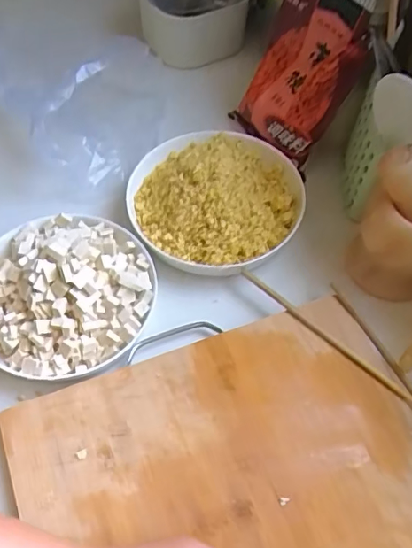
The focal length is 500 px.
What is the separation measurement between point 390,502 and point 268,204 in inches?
13.10

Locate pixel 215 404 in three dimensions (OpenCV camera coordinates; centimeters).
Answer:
(0.9, 12.5, 46.7)

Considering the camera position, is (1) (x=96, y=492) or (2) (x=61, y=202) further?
(2) (x=61, y=202)

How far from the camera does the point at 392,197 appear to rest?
47.6 cm

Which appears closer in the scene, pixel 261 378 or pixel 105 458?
pixel 105 458

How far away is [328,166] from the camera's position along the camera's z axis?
64.3cm

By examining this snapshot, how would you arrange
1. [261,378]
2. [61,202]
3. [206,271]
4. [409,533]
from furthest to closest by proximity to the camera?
1. [61,202]
2. [206,271]
3. [261,378]
4. [409,533]

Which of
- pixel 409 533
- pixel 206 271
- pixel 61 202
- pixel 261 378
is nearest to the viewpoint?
pixel 409 533

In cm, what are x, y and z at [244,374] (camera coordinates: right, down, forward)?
(3.8, 10.0, 48.5)

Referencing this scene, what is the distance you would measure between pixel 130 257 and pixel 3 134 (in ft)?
0.948

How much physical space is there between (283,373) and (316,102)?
0.315 meters

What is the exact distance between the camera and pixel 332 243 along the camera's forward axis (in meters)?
0.630

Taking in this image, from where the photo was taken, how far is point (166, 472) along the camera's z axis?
42.9 cm

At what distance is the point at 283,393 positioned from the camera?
1.560 feet

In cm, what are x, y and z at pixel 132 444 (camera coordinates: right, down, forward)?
(-6.8, 15.8, 44.4)

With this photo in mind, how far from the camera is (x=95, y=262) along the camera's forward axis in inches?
19.79

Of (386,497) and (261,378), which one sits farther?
(261,378)

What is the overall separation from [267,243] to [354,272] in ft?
0.342

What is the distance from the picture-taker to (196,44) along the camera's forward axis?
2.413ft

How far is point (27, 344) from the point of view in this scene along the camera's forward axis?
482mm

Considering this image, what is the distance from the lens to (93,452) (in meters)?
0.439

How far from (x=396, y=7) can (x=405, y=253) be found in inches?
9.48
